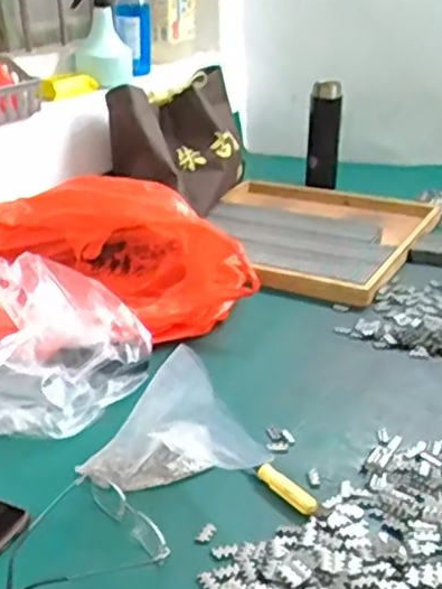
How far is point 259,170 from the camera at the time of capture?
159.4 centimetres

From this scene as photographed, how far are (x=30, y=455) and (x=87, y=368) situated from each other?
0.114 meters

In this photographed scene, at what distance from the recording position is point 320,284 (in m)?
1.023

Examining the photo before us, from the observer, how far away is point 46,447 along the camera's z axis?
753 mm

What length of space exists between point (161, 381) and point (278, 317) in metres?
0.371

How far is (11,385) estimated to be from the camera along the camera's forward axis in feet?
2.499

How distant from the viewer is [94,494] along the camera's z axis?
0.651 m

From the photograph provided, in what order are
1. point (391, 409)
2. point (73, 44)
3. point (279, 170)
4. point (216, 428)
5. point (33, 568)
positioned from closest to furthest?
point (33, 568)
point (216, 428)
point (391, 409)
point (73, 44)
point (279, 170)

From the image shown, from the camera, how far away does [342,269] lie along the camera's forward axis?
103.7 centimetres

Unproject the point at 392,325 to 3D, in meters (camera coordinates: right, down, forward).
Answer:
(0.221, 0.040, 0.940)

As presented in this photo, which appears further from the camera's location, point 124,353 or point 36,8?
point 36,8

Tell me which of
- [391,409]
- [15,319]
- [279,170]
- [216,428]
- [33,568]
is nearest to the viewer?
[33,568]

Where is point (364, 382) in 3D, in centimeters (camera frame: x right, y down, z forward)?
(16.2, 10.0, 82.0)

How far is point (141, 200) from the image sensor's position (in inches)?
40.47

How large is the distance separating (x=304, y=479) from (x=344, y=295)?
38.0 centimetres

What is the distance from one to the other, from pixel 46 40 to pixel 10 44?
0.258ft

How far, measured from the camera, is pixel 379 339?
90.7cm

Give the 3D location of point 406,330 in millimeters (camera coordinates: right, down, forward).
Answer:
(234, 46, 917)

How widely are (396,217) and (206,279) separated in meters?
0.417

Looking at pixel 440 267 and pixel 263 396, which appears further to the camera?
pixel 440 267

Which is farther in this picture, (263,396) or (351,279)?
(351,279)

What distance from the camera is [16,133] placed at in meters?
1.100

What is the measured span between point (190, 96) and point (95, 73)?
0.187 meters
